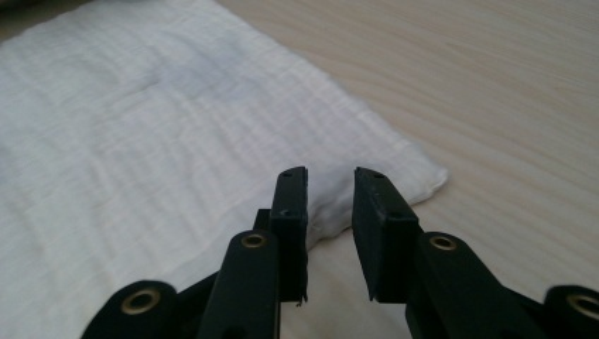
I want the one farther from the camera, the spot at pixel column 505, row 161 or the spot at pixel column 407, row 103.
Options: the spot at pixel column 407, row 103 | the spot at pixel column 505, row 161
the spot at pixel column 407, row 103
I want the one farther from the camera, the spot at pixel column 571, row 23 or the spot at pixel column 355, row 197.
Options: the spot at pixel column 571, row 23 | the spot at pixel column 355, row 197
the spot at pixel column 571, row 23
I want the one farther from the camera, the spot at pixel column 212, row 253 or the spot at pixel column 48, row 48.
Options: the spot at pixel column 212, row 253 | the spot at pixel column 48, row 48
the spot at pixel column 48, row 48
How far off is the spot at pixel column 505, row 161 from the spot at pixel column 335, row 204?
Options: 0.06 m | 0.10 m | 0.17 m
0.10 m
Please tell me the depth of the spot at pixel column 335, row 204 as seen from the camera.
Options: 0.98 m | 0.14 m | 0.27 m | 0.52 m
0.14 m
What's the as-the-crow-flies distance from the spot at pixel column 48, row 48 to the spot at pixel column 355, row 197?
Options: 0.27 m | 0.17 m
0.27 m
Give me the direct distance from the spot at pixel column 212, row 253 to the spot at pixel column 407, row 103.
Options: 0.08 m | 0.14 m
0.14 m
